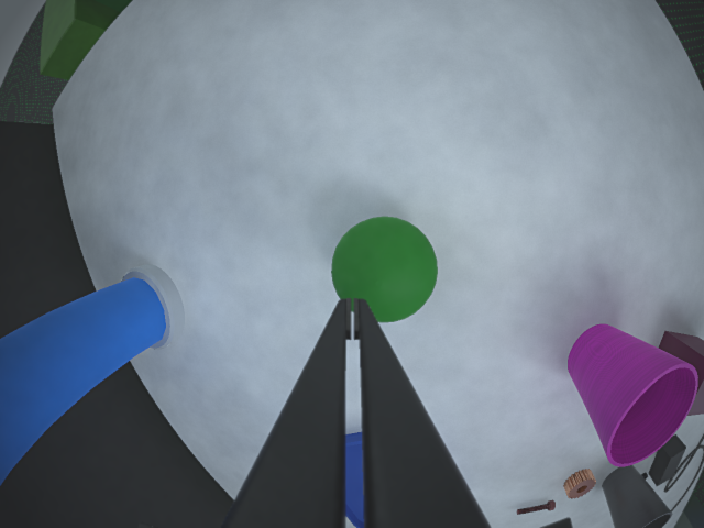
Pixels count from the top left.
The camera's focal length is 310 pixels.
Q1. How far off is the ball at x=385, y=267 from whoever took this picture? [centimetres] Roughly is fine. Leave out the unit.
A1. 16

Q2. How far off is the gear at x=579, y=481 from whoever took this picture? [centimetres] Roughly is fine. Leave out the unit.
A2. 21

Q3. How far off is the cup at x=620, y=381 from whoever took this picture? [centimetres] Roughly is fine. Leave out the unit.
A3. 13

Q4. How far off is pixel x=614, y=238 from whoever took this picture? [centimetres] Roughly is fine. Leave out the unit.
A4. 18

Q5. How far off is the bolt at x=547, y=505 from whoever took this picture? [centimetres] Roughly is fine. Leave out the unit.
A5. 24

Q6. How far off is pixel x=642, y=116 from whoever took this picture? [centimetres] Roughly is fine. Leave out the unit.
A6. 15

